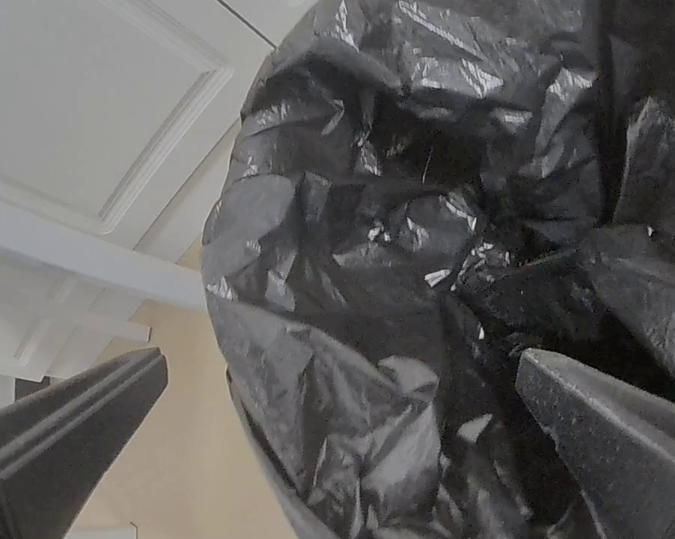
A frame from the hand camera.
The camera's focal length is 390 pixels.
[request] Determine whether pixel 132,273 is positioned farther from the camera than pixel 64,249. Write 1 for yes and 0 for no.
[reply] 1
[request] How much distance lies between pixel 24,184 and pixel 12,151, point to point?
[reply] 5.0 cm.
[request] How far apart, point to point, are pixel 132,273 and pixel 120,486?
[reply] 55.5 cm.
[request] Measure the straight-line distance from pixel 10,140 to pixel 64,249.
[reply] 27.8 cm.
